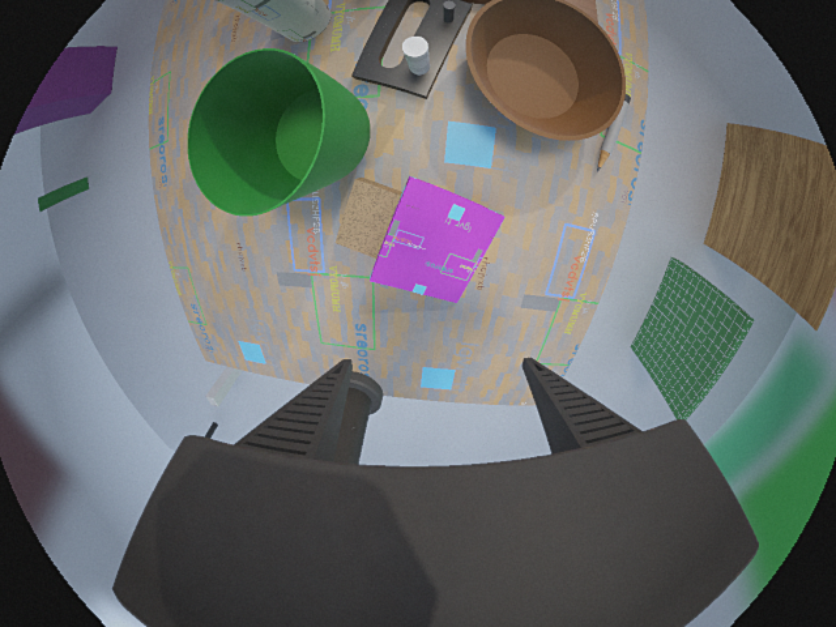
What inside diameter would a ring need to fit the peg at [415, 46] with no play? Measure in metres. 0.02
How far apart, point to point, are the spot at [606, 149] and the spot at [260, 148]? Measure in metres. 0.35
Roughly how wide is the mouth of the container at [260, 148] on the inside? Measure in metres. 0.11
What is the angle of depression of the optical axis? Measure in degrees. 57
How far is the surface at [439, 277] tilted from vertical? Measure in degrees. 75
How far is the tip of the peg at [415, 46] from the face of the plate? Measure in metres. 0.05
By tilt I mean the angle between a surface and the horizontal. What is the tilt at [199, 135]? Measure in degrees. 90
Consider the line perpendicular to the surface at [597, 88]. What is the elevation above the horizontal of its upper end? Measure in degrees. 23
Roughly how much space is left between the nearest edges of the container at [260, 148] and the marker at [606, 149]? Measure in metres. 0.23
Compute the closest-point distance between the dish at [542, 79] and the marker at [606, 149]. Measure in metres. 0.03
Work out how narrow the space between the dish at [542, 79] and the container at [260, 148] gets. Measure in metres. 0.09
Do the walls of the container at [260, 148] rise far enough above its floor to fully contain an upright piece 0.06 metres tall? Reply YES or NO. YES
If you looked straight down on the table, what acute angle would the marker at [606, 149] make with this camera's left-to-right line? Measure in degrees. 72
